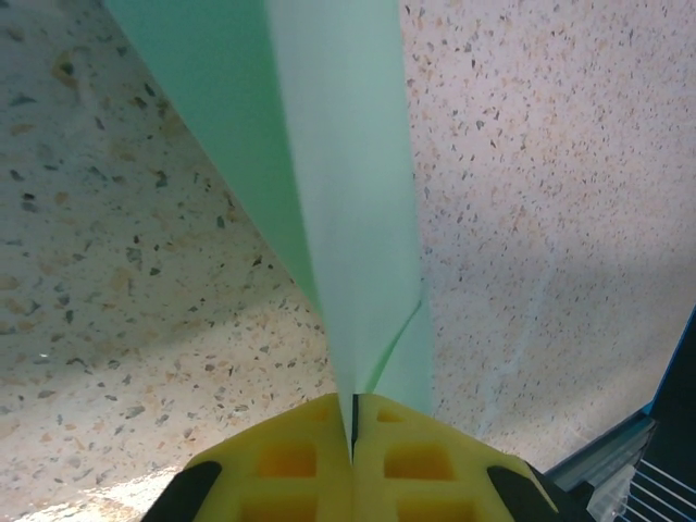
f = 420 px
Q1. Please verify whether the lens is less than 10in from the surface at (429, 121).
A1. Yes.

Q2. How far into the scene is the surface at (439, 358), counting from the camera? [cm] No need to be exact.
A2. Roughly 19cm.

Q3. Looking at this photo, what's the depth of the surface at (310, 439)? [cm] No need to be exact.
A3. Roughly 7cm.

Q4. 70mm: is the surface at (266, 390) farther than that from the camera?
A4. Yes.

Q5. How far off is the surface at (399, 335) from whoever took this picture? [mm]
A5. Roughly 162mm.

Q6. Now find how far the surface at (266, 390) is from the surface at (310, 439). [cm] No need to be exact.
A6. Roughly 7cm.

